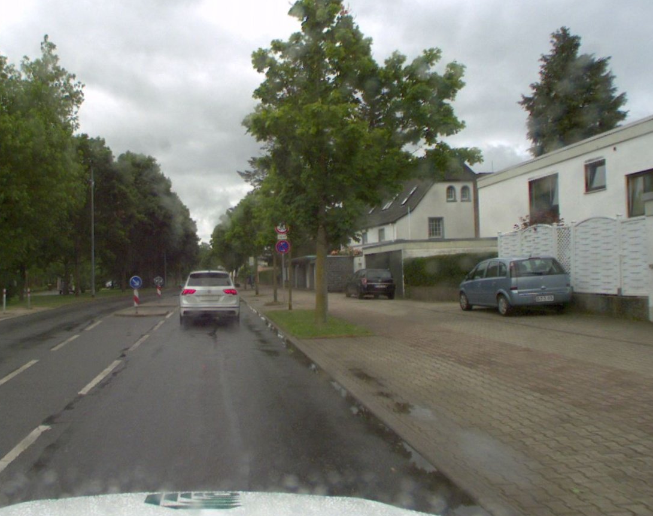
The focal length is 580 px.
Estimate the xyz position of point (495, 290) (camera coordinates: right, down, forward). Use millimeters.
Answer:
(4373, 913, 17705)

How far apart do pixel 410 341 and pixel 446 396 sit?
5017 mm

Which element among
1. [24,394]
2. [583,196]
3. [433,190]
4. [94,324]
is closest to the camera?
[24,394]

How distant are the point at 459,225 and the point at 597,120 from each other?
40.2 feet

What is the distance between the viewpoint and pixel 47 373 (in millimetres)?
7958

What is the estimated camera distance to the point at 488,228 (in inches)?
1444

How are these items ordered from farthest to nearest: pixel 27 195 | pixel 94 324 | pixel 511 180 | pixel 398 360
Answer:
1. pixel 511 180
2. pixel 27 195
3. pixel 94 324
4. pixel 398 360

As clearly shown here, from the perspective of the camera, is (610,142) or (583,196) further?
(583,196)

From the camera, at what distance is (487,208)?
1446 inches

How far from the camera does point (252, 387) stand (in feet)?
24.9

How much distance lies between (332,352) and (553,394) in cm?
429

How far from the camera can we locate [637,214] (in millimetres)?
15497

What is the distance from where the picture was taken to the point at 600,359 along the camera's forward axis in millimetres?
9618

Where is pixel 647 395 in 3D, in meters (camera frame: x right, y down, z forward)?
(3.27, 1.47, 7.22)

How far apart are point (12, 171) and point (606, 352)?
84.6 ft

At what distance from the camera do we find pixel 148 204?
46.4 meters

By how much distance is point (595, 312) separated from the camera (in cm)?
1674

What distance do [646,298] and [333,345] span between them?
24.6ft

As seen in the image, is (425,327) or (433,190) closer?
(425,327)

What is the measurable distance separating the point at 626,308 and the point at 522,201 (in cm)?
1783

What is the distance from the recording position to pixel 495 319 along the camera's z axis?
625 inches

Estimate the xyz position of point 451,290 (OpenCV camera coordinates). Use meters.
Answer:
(4.71, 1.32, 25.67)

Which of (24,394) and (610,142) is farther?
(610,142)
